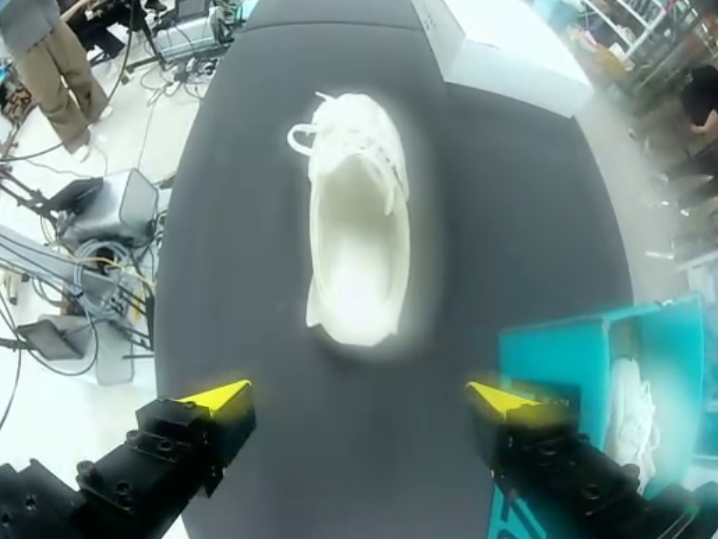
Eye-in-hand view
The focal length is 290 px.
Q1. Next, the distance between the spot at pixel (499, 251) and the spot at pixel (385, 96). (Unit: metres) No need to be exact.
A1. Around 0.27 metres.

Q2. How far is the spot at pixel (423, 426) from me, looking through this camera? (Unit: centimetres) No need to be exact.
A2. Looks like 27 centimetres.

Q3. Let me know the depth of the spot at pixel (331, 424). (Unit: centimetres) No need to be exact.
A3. Its depth is about 27 centimetres.

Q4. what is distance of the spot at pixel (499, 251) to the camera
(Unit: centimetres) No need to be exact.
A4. That's 33 centimetres.

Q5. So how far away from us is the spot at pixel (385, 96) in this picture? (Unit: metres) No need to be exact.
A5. Depth: 0.38 metres.

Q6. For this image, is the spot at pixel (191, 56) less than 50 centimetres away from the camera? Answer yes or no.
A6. no

